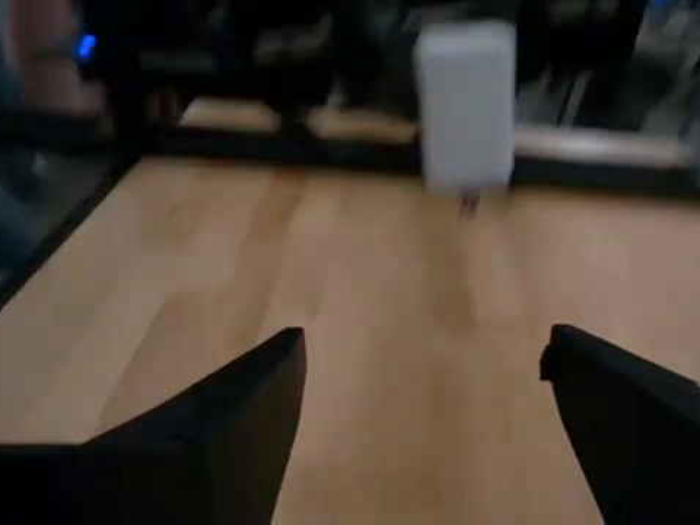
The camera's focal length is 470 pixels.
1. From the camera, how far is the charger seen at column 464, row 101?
It's about 5.5 in away.
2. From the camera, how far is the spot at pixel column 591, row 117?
It's about 115.2 in away.
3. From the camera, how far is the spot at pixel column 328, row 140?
It's about 23.2 in away.
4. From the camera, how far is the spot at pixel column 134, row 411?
It's about 12.3 in away.
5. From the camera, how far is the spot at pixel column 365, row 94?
It's about 8.5 in away.
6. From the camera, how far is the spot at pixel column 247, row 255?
It's about 17.4 in away.
